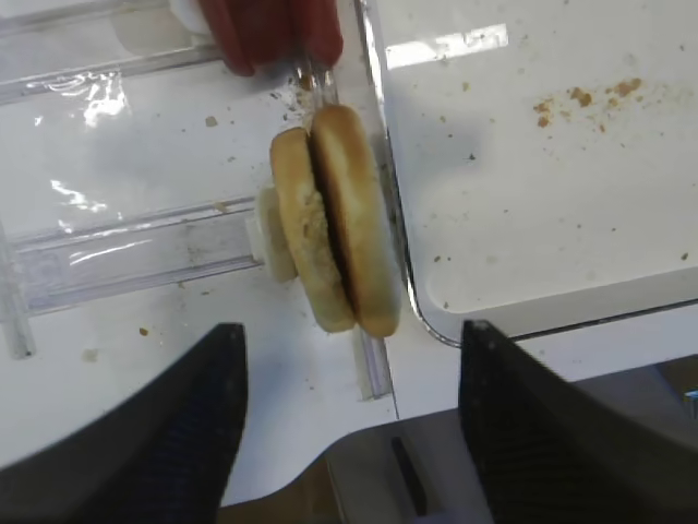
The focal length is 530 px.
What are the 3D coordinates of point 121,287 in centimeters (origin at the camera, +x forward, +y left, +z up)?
(26.7, 11.4, -2.5)

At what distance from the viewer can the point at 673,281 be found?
28.0 centimetres

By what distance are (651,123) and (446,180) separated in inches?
4.27

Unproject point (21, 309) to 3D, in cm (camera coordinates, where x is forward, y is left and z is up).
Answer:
(26.4, 16.1, -3.6)

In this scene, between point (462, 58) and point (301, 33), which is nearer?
point (301, 33)

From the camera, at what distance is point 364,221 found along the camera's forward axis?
0.169 metres

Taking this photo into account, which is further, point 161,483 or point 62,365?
point 62,365

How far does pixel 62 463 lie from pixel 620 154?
28.0 centimetres

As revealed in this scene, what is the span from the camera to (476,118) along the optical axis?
0.876 ft

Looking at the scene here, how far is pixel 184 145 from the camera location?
0.262 meters

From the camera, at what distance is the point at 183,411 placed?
81 millimetres

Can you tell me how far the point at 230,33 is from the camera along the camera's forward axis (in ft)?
0.684

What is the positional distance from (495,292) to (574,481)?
0.718 feet

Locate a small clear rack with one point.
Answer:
[131,255]

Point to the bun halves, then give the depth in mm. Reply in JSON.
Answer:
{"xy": [335, 218], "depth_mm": 183}

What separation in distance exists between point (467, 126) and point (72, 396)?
240 mm

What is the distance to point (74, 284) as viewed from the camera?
0.869 feet

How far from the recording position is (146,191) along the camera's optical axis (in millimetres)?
263

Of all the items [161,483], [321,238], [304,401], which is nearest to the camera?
[161,483]
